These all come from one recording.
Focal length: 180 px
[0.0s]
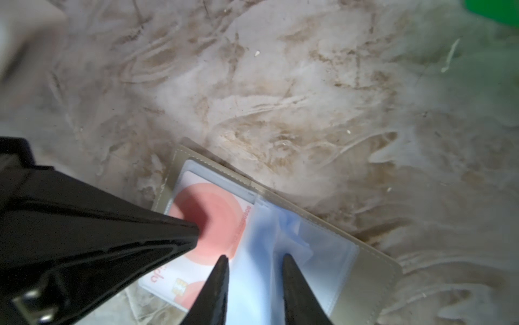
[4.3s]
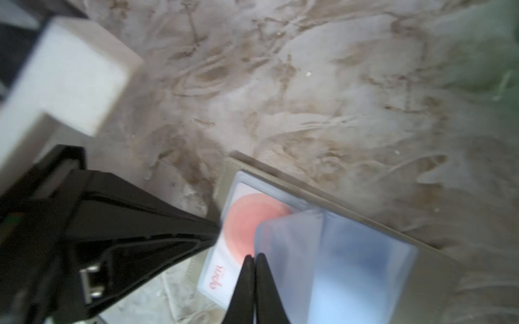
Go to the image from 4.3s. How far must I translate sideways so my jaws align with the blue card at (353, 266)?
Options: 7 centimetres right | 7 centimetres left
7 centimetres right

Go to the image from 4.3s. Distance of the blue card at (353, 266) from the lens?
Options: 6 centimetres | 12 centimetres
12 centimetres

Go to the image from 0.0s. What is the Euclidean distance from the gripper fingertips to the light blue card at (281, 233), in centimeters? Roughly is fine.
3 centimetres

